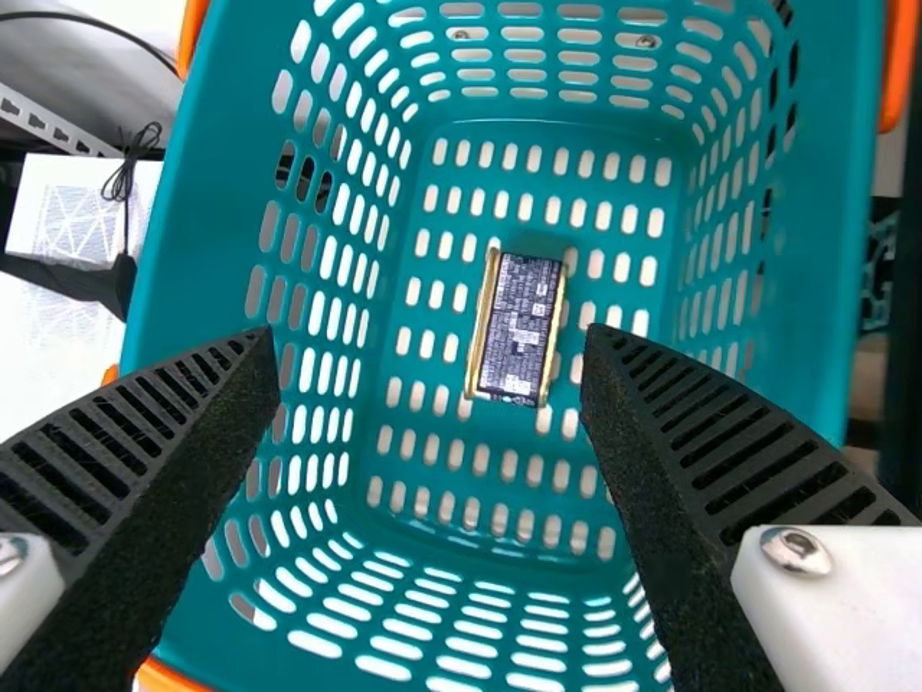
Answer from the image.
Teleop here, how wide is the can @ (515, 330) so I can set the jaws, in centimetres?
About 5.0 centimetres.
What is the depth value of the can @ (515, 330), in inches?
About 13.6 inches.
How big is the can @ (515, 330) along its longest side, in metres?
About 0.091 metres.
